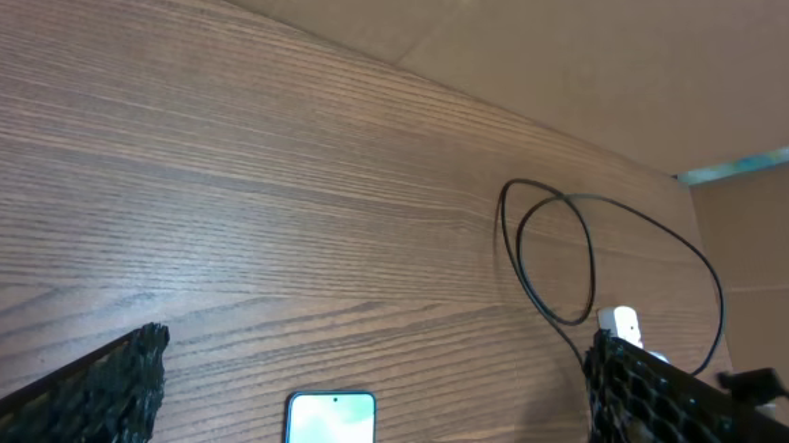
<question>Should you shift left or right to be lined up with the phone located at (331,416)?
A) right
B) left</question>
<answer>B) left</answer>
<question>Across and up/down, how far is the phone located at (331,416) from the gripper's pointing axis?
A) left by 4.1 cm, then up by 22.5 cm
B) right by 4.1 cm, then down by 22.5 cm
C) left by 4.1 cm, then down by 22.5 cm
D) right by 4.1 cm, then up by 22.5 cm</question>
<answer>C) left by 4.1 cm, then down by 22.5 cm</answer>
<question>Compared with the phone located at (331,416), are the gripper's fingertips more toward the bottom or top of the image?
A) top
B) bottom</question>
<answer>A) top</answer>
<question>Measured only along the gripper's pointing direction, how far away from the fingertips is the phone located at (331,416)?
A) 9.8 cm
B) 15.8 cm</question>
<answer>B) 15.8 cm</answer>
